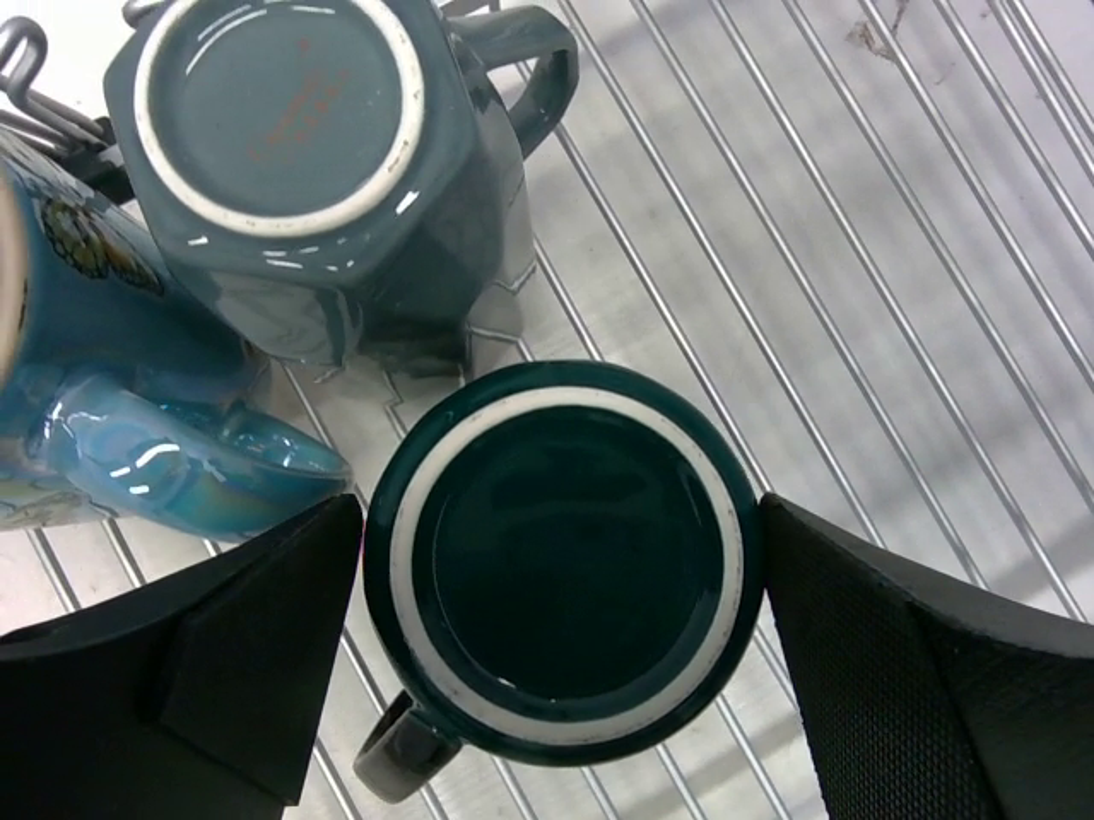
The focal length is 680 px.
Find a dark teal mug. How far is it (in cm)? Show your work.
Position in the image: (564, 573)
Edges: (558, 363), (558, 764)
Apparent size = 764 - 363 = 401 px
Actual size ~ 7.9 cm
Distance from the camera = focal length * actual size / apparent size = 680 * 7.9 / 401 = 13.4 cm
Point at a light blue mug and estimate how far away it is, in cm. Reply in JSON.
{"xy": [130, 392], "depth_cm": 13.1}
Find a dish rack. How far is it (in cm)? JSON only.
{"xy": [814, 209], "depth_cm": 27.5}
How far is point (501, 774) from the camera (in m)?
0.252
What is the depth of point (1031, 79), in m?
0.282
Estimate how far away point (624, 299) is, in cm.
26.9
